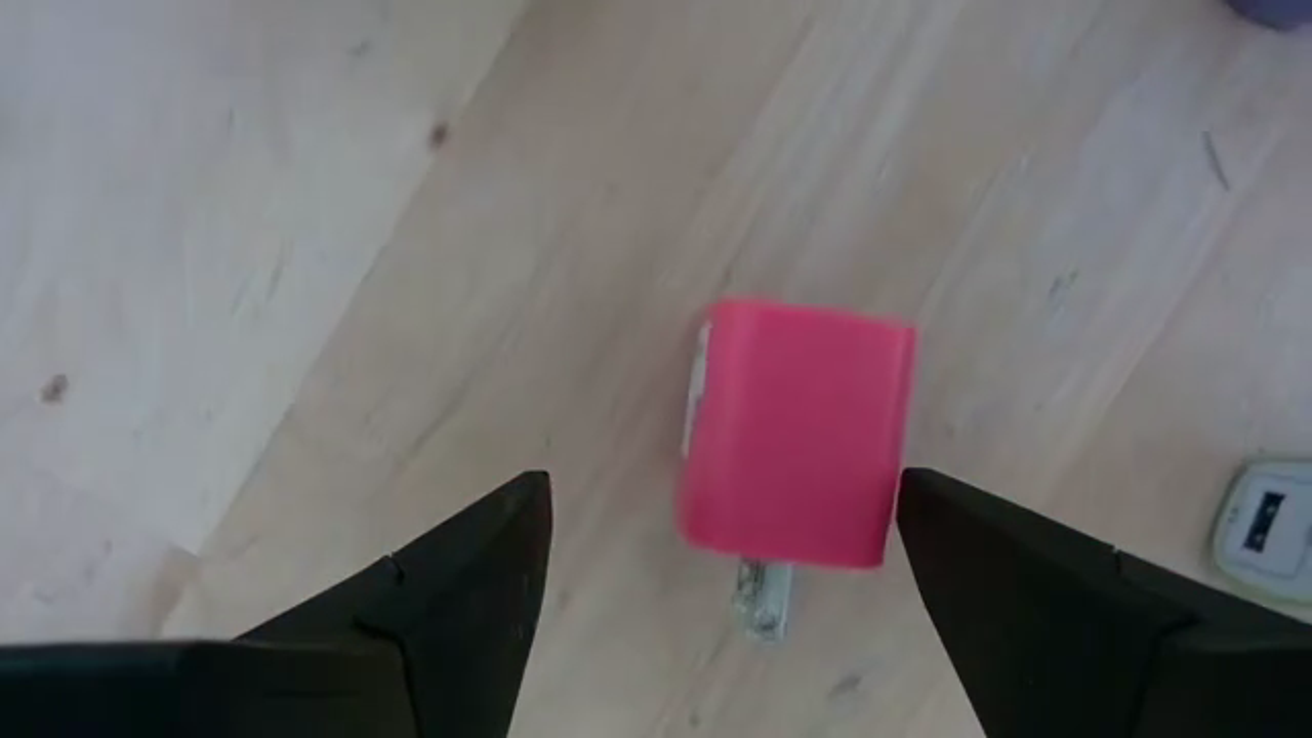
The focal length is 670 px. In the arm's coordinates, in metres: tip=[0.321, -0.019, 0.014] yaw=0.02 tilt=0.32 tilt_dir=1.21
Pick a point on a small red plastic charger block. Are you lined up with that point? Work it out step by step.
Small red plastic charger block: at (800, 408)
Where the gripper would land: (722, 491)
Error right in the image ~ 0.009 m
Error up in the image ~ 0.014 m
Image right, in the arm's axes = (cos(yaw), sin(yaw)) = (cos(0.02), sin(0.02)) = (1.000, 0.020)
Image up, in the arm's axes = (-sin(yaw), cos(yaw)) = (-0.020, 1.000)
Move = error right * image right + error up * image up = 0.009 * (1.000, 0.020) + 0.014 * (-0.020, 1.000) = (0.009, 0.014) m
New position = tip + move = (0.321, -0.019) + (0.009, 0.014) = (0.330, -0.005) m
Distance to move = sqrt(0.009**2 + 0.014**2) = 0.017 m
Lined up (within 0.02 m)? 0.017 < 0.02, so yes
